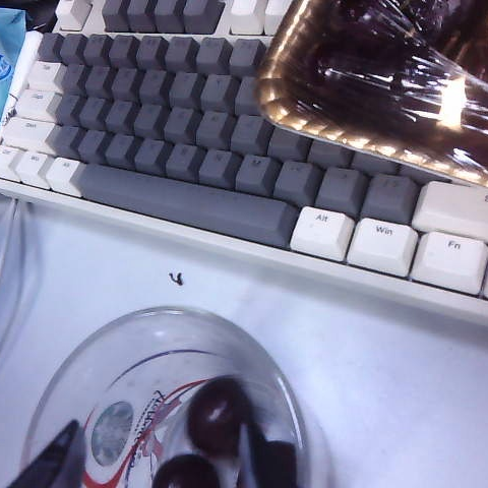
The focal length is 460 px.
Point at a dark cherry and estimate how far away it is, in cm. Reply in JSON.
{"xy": [190, 470], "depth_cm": 17.1}
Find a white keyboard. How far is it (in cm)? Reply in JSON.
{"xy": [137, 131], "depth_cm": 24.0}
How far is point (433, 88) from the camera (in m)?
0.157
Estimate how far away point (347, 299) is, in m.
0.209
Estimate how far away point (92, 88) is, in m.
0.260
